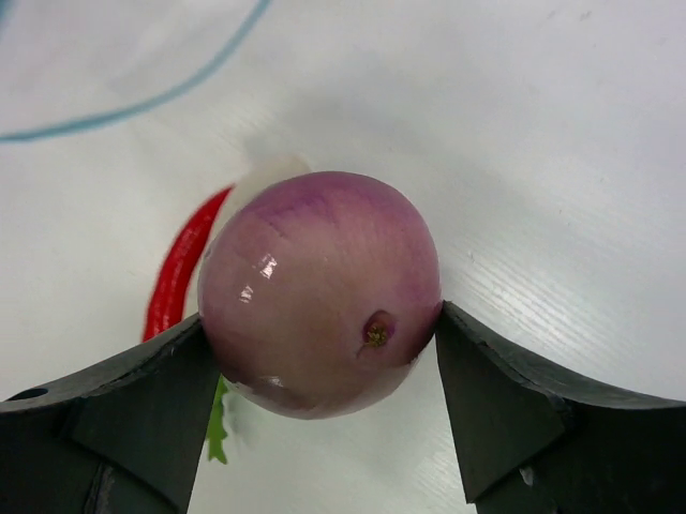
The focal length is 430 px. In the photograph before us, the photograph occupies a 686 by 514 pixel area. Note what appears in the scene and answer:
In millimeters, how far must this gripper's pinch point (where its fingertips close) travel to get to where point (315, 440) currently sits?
139

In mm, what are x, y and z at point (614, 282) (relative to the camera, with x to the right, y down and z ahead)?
(143, 12, 222)

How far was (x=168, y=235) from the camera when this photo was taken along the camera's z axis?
0.270 meters

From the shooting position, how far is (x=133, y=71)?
0.273 meters

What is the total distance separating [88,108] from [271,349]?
258mm

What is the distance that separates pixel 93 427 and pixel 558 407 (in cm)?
7.5

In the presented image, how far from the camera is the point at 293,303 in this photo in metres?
0.109

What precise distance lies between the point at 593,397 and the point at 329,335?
62 millimetres

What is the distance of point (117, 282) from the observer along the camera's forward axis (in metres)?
0.278

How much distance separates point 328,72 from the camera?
0.815ft

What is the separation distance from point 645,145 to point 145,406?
25.4cm

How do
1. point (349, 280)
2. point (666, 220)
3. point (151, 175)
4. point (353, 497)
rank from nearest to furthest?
point (349, 280) → point (666, 220) → point (353, 497) → point (151, 175)

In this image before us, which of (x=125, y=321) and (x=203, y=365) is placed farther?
(x=125, y=321)

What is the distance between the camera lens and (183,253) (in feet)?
0.723

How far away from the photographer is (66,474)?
6.4cm

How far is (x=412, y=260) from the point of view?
0.119m

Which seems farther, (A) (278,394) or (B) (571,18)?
(B) (571,18)

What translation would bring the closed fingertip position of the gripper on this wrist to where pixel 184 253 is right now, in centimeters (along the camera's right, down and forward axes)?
(-7.8, -2.3, 7.1)

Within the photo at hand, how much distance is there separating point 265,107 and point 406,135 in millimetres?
88

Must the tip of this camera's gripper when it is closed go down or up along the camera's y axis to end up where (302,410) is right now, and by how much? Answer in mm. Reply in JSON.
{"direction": "down", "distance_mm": 25}

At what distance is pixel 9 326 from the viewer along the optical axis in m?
0.294

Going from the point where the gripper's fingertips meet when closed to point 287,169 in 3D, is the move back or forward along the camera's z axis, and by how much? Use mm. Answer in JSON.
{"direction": "forward", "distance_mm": 84}

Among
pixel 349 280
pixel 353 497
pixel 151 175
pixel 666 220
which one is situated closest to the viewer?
pixel 349 280

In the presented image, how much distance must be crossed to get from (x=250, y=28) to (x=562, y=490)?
10.91 inches

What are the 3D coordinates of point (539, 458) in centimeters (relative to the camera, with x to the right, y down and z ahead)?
(3.3, 3.3, 7.0)

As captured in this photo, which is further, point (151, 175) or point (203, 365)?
point (151, 175)

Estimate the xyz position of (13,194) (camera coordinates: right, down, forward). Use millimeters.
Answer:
(-231, -46, 291)
